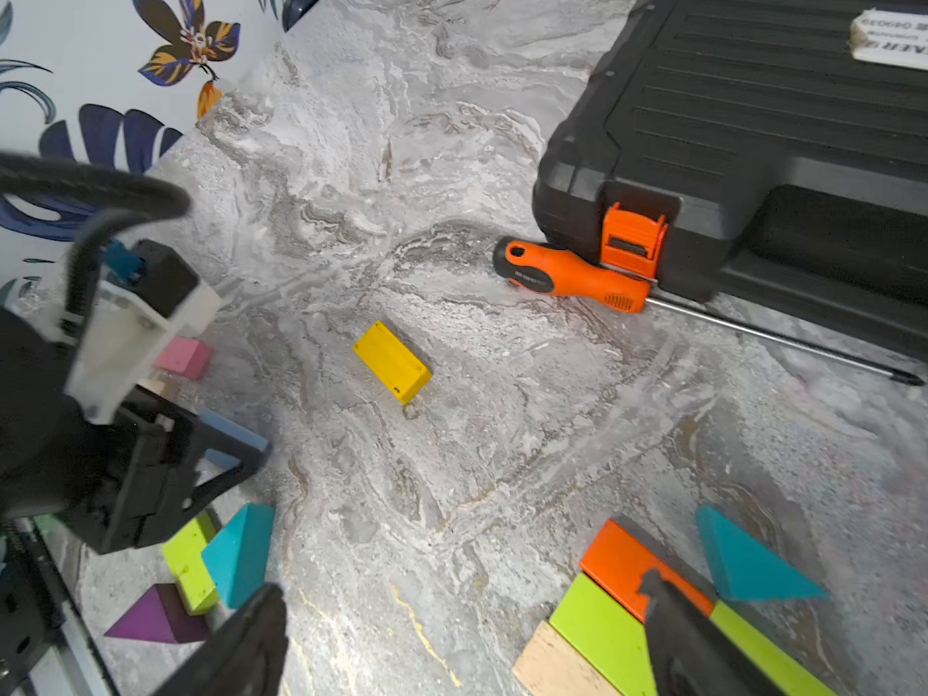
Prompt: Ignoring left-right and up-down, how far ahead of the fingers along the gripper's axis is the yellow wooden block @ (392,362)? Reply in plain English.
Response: To be level with the yellow wooden block @ (392,362), the gripper must still advance 22 centimetres.

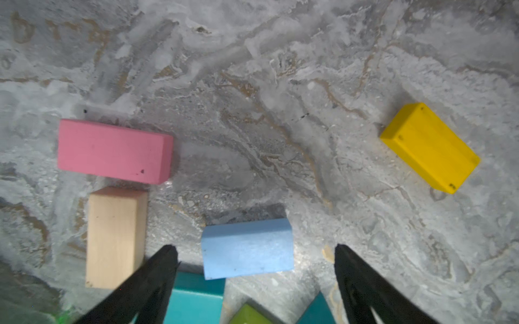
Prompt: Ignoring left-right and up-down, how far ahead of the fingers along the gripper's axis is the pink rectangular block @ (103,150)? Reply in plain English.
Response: To be level with the pink rectangular block @ (103,150), the gripper must still advance 4 centimetres.

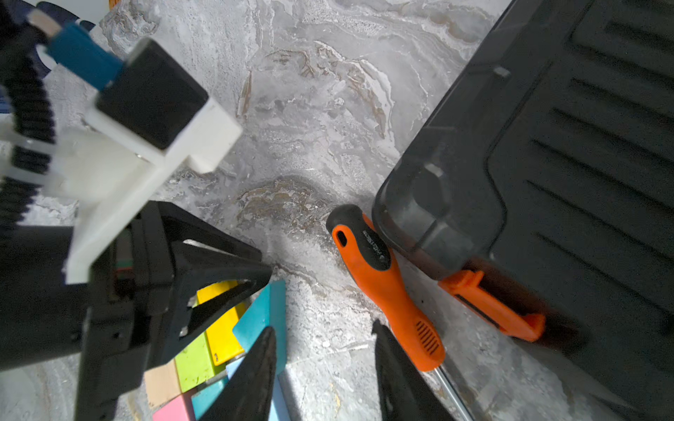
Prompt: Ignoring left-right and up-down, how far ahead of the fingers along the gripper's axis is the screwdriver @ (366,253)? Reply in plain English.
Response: To be level with the screwdriver @ (366,253), the gripper must still advance 6 centimetres.

